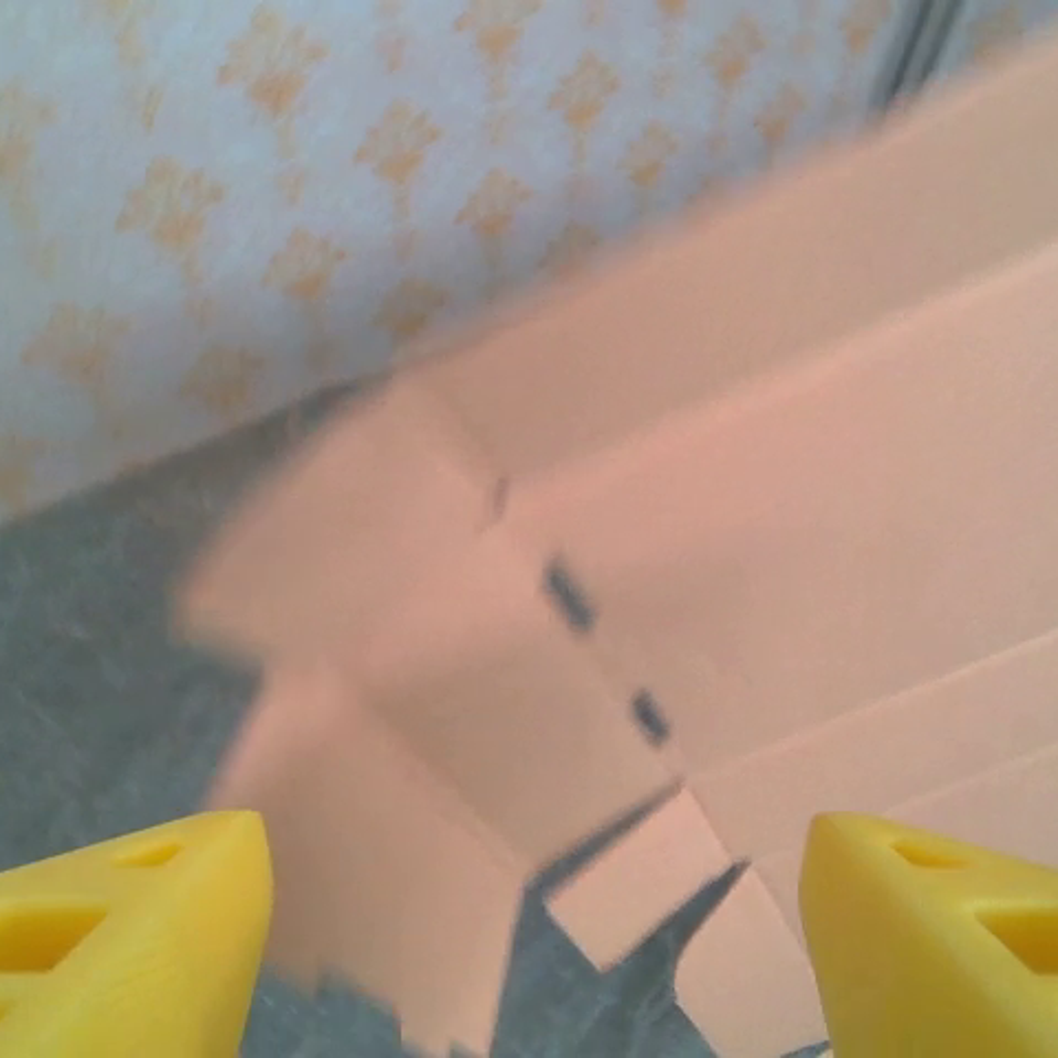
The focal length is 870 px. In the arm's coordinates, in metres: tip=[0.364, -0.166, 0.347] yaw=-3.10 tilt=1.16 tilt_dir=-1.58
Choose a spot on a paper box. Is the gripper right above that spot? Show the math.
Paper box: pixel (834, 505)
Spot straight below the gripper: below the image
Error right in the image ≈ 0.059 m
Error up in the image ≈ 0.076 m
Image right, in the arm's axes = (cos(yaw), sin(yaw)) = (cos(-3.10), sin(-3.10)) = (-0.999, -0.042)
Image up, in the arm's axes = (-sin(yaw), cos(yaw)) = (0.042, -0.999)
Move = error right × image right + error up × image up = 0.059 × (-0.999, -0.042) + 0.076 × (0.042, -0.999) = (-0.056, -0.078) m
Goal = tip + move = (0.364, -0.166) + (-0.056, -0.078) = (0.308, -0.244) m
Length of the move = √((-0.056)² + (-0.078)²) = 0.096 m
Lined up (within 0.02 m)? 0.096 ≥ 0.02, so no
